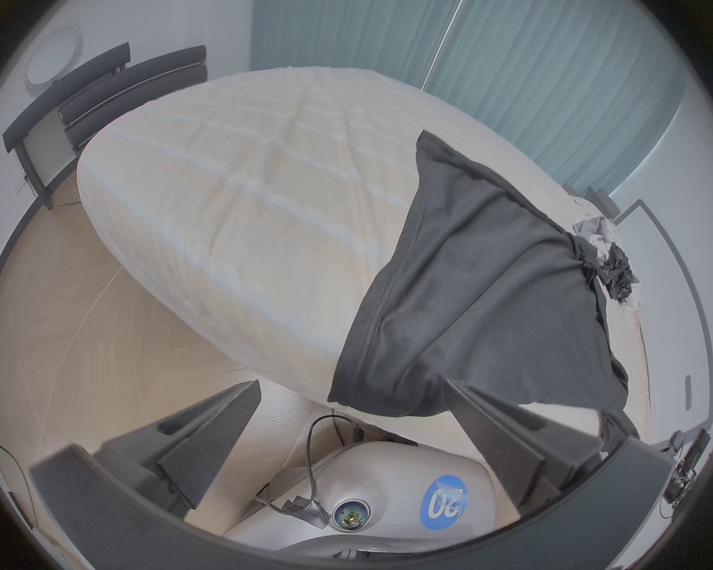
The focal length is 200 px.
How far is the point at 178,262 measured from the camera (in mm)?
123

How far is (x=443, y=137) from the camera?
1.174ft

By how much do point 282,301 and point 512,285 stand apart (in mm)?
207

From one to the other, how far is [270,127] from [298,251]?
0.20 meters

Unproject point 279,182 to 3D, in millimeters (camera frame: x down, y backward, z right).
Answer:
(-93, -163, -70)

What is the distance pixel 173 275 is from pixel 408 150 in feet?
1.09

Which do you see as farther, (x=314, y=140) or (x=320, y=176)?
(x=314, y=140)

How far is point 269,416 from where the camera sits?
414 millimetres

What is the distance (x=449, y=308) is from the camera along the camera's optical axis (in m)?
0.14

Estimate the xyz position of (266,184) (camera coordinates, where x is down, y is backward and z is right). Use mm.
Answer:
(-90, -158, -79)

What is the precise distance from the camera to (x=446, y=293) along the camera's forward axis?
0.462ft

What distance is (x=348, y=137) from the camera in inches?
9.16

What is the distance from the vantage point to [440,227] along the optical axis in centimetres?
17.0

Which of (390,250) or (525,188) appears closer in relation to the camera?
(390,250)

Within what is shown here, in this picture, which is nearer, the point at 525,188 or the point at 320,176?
the point at 320,176

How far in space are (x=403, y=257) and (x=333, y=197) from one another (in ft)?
0.27

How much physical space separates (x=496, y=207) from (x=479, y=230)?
105 millimetres

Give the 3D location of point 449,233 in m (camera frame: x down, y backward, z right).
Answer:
(-0.046, -0.169, 0.084)

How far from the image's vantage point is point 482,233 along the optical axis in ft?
0.62

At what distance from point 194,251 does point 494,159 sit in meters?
0.65

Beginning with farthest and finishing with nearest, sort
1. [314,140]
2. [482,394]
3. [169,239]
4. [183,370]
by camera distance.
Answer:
[183,370] → [314,140] → [169,239] → [482,394]

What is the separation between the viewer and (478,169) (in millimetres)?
268

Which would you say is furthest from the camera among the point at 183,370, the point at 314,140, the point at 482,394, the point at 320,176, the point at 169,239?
the point at 183,370
